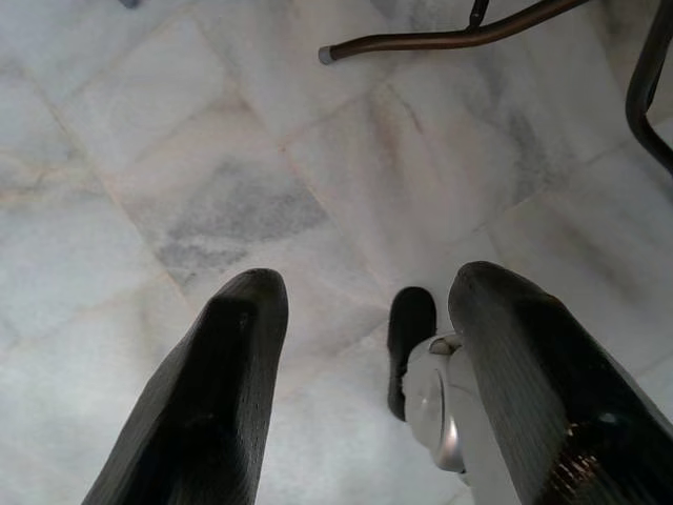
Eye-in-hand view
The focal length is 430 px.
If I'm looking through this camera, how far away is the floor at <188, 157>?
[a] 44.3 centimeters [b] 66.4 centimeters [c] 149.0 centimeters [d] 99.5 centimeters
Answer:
[b] 66.4 centimeters
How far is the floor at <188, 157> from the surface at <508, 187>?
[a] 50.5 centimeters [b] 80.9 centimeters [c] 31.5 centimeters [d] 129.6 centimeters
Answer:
[a] 50.5 centimeters
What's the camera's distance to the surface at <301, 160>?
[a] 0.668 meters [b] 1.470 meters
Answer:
[a] 0.668 meters
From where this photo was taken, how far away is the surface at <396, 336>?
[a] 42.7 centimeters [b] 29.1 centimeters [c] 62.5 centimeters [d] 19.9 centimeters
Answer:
[c] 62.5 centimeters
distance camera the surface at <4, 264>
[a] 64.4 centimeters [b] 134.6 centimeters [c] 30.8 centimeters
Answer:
[a] 64.4 centimeters
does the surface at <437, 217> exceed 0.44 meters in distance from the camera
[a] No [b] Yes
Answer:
[b] Yes
